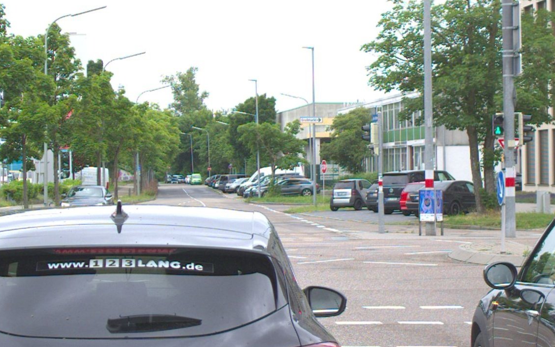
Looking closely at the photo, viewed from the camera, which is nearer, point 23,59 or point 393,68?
point 23,59

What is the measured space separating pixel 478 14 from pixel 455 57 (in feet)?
6.29

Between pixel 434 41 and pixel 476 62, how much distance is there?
1700mm

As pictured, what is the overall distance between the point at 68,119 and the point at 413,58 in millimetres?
17069

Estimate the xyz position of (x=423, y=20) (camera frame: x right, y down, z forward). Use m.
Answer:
(4.90, -5.09, 56.77)

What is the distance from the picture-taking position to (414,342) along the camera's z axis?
54.7 ft

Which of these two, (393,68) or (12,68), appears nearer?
(12,68)

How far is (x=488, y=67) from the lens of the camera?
2193 inches

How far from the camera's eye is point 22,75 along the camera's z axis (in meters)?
54.3

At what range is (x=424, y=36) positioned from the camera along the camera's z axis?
57151 mm

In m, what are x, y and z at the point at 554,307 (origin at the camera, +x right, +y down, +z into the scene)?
(1.28, 0.62, 7.83)

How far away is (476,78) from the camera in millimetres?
55709

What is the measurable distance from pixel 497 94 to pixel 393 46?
3.93m

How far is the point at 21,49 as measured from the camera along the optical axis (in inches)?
2144

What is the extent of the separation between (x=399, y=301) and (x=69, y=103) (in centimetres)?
4886

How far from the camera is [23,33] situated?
190 ft

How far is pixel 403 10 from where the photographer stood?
5746 centimetres

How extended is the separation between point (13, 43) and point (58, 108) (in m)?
11.8

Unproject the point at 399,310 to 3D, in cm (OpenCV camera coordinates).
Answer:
(148, 164, 2031)

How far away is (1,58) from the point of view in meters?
54.3
